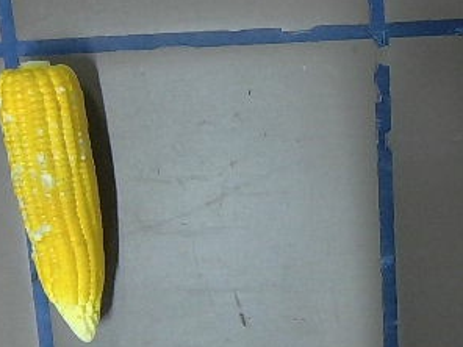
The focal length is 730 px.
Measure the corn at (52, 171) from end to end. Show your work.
Real span: about 18.4 cm
Edges: (33, 63), (83, 340)
Span in the image = sqrt((83 - 33)^2 + (340 - 63)^2) = 281 px
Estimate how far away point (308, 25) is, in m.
0.468
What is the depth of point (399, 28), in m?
0.469
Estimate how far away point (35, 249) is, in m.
0.455
